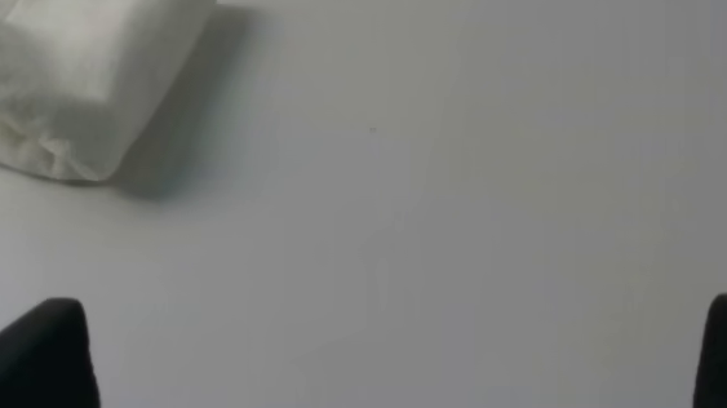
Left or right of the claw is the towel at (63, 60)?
left

